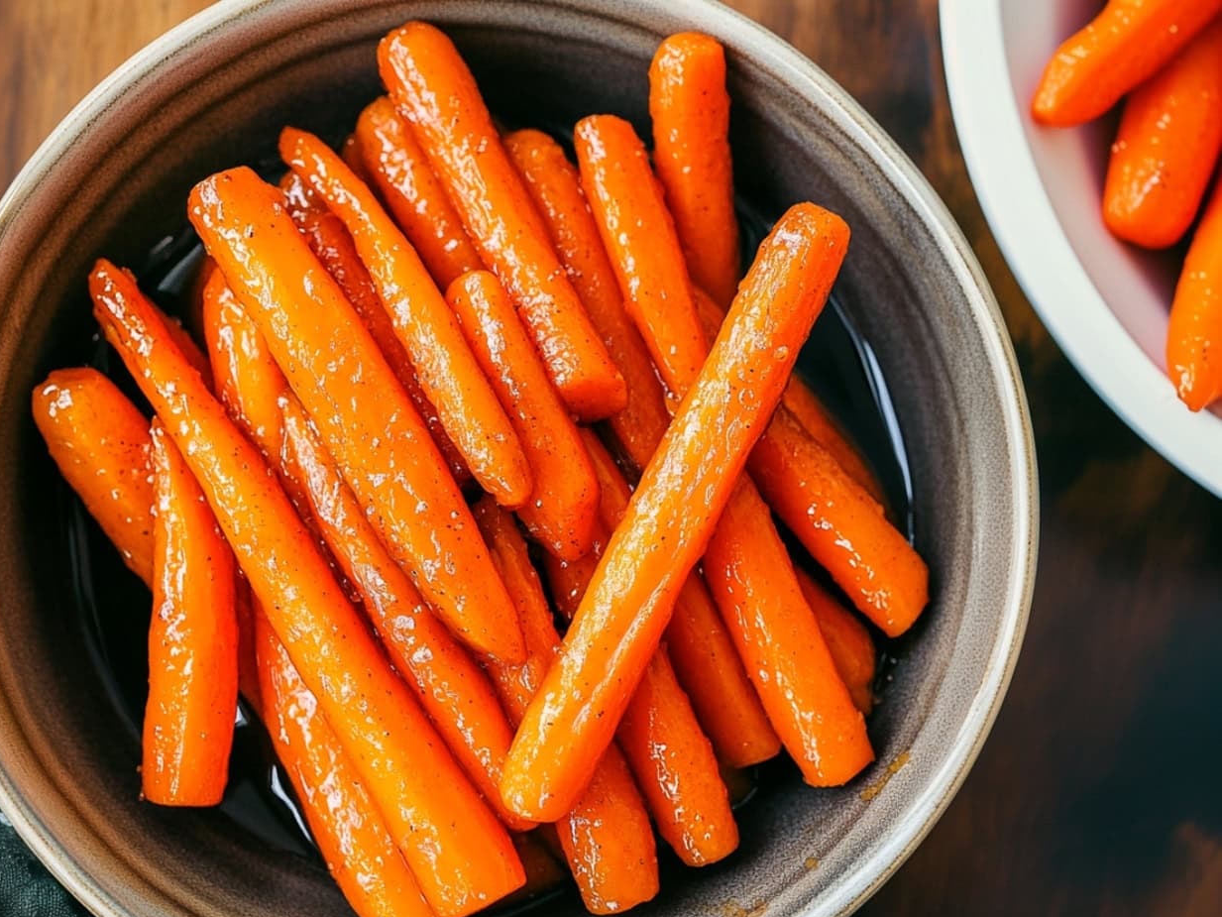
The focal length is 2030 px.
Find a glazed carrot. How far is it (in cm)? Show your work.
Pixel: (317, 620)
Edge pixels: (97, 264), (490, 899)
Size in the image = √((490 - 97)² + (899 - 264)²) = 747 px
Real size ≈ 11.0 cm
Depth = focal length · real size / size in the image = 2030 · 11.0 / 747 = 29.9 cm
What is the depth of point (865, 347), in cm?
32.8
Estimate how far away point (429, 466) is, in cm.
29.3
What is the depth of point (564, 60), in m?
0.32
